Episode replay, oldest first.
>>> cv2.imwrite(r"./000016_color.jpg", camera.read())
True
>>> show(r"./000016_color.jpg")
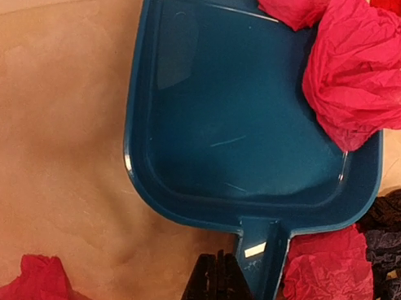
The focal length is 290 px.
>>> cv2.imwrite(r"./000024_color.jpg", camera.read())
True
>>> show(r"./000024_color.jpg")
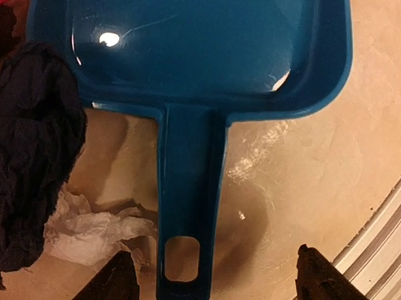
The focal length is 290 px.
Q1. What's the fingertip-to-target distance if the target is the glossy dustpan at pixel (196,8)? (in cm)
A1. Approx. 9.6 cm.

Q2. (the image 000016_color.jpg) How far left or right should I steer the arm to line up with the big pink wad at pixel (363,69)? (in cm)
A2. Right by 6.9 cm.

